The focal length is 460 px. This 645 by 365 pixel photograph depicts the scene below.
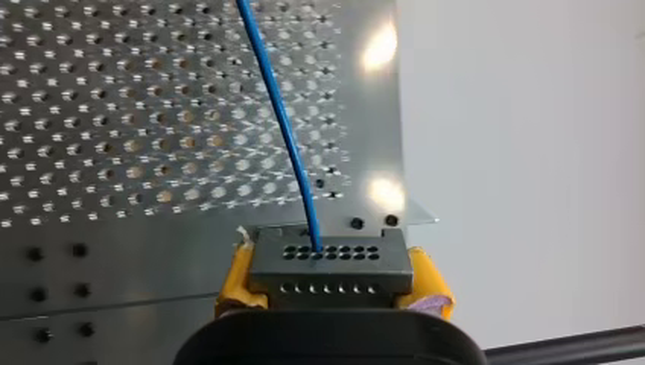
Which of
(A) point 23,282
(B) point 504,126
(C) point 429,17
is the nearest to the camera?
(A) point 23,282

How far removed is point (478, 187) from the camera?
421 millimetres

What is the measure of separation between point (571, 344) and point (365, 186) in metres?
0.27

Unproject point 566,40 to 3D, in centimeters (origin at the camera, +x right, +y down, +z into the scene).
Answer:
(21.6, -13.8, 41.0)

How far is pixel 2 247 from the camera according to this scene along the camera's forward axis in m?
0.33

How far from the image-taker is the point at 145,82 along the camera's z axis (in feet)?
1.13

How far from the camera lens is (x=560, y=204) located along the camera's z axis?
1.422 feet

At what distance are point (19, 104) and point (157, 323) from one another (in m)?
0.19

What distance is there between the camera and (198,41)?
350 millimetres

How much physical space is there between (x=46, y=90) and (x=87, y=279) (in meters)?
0.14

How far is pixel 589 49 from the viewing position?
0.41 m

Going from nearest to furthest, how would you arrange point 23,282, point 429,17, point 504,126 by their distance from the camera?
point 23,282 → point 429,17 → point 504,126

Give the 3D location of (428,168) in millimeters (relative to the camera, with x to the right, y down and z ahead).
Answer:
(93, -24, 411)

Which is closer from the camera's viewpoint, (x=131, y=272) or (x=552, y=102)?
(x=131, y=272)

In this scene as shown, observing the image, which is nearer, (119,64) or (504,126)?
(119,64)

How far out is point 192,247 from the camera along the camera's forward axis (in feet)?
1.17

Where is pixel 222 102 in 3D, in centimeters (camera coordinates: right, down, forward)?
(-7.9, -7.2, 35.5)

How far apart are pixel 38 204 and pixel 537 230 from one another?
1.386ft

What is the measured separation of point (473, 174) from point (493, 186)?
2.3cm

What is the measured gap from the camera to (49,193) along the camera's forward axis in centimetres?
33.7

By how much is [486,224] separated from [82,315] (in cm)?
34.6

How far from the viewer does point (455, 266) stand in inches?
16.77

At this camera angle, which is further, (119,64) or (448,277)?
(448,277)
